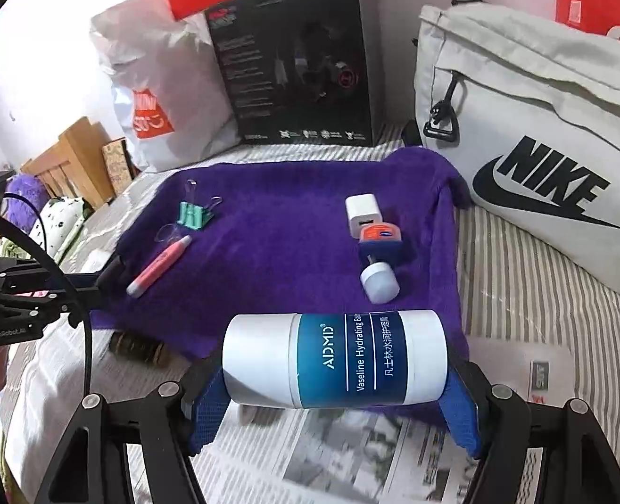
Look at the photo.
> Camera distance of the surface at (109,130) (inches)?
27.2 in
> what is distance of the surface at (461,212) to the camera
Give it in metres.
0.254 m
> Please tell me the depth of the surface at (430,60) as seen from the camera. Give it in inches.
8.2 in
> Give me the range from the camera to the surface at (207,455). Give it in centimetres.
15.4 cm
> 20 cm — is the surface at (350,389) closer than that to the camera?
yes
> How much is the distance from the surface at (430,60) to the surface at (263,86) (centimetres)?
22.5 cm
